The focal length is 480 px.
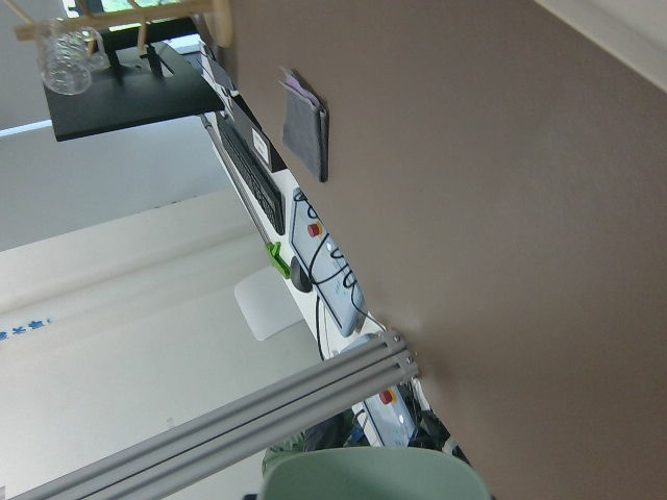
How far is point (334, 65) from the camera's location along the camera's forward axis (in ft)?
1.57

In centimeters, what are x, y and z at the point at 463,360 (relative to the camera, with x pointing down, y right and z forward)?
(10.7, 12.8, 48.0)

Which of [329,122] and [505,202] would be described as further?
[329,122]

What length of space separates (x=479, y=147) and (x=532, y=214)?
0.184ft

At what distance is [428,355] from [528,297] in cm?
24.8

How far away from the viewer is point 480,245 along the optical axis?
366 millimetres

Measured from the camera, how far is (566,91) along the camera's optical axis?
0.788 ft

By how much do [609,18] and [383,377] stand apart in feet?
1.61

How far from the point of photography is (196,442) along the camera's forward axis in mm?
566

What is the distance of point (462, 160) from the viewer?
34.4 cm

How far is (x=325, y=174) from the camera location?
60.5cm

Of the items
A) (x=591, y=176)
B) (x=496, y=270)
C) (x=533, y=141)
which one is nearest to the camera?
(x=591, y=176)

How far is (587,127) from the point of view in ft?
0.78

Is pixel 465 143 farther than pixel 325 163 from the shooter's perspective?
No

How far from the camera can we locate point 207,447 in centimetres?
56.4

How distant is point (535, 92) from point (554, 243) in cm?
9.1

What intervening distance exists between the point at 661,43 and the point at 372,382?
501mm

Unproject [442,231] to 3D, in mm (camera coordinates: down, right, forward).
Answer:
(-18, 92, 413)

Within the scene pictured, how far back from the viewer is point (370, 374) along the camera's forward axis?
0.62 meters

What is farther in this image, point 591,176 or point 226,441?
point 226,441

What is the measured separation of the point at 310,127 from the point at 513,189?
32.8 centimetres

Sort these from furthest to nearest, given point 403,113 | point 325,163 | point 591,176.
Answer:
point 325,163 > point 403,113 > point 591,176

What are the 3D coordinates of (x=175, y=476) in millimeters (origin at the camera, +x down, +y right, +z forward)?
(250, -176, 540)
